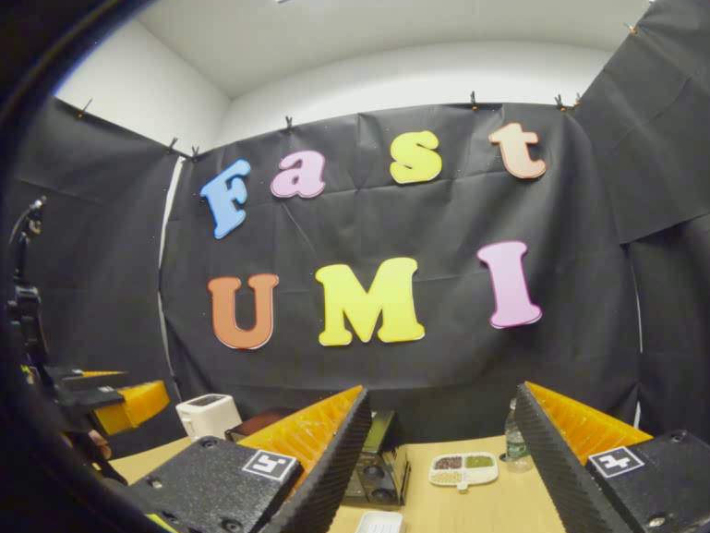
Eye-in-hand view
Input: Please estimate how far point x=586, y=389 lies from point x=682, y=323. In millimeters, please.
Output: In the real scene, point x=586, y=389 and point x=682, y=323 are separated by 419 mm, point to point.
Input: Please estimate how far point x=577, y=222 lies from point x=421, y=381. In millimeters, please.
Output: In the real scene, point x=577, y=222 and point x=421, y=381 are separated by 829 mm, point to point.
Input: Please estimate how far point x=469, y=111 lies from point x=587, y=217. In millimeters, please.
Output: In the real scene, point x=469, y=111 and point x=587, y=217 are separated by 707 mm, point to point.
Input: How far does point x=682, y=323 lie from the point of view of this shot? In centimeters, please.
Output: In this image, the depth of point x=682, y=323 is roughly 45.4 cm.
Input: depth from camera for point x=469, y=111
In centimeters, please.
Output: Point x=469, y=111 sits 105.4 cm from the camera.
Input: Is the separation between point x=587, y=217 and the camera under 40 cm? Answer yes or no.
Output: No.
